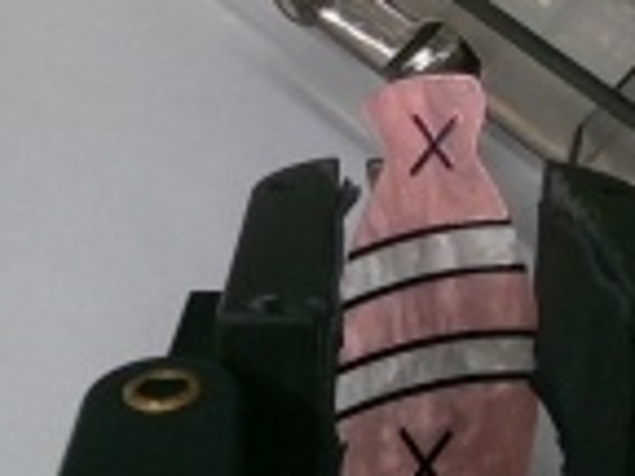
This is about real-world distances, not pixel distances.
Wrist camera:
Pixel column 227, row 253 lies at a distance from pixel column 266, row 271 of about 72 mm.
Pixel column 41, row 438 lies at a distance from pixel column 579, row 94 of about 90 mm.
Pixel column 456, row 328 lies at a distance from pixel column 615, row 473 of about 24 mm.
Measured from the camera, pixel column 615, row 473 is 76 mm away.
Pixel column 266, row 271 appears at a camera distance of 78 mm.
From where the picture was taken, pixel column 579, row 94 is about 123 mm away.
